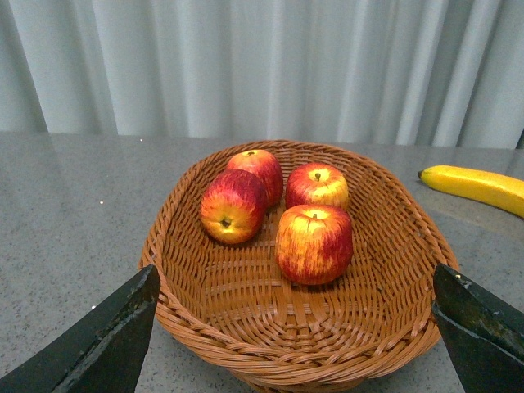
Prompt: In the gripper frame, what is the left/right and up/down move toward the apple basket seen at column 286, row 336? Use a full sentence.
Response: The in-plane displacement from the gripper axis to the apple basket seen at column 286, row 336 amounts to 1.0cm right and 14.1cm down.

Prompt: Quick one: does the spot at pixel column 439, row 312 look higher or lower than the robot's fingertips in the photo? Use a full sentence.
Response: The spot at pixel column 439, row 312 is lower in the photo.

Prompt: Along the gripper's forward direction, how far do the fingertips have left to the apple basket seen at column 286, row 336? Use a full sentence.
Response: Along the tool axis, the apple basket seen at column 286, row 336 sits beyond the tool tip by 8.4cm.

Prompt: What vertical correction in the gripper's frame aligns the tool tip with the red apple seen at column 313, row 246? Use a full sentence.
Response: The up/down offset of the red apple seen at column 313, row 246 from the tool axis, in the end effector's frame, is 8.9cm down.

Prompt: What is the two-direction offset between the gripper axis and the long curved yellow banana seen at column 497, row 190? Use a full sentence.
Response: The sideways and vertical offset from the gripper's axis to the long curved yellow banana seen at column 497, row 190 is 30.3cm right and 13.2cm down.

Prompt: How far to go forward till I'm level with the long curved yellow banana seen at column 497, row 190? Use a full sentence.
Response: The long curved yellow banana seen at column 497, row 190 lies ahead of the gripper tips, along the gripper axis, by 30.0cm.

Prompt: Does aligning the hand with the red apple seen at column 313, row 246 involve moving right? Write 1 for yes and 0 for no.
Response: 1

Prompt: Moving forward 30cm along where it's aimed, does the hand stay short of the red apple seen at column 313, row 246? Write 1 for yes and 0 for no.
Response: 0

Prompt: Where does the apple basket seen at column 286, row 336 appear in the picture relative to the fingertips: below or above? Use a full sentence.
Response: The apple basket seen at column 286, row 336 appears below the fingertips in the picture.

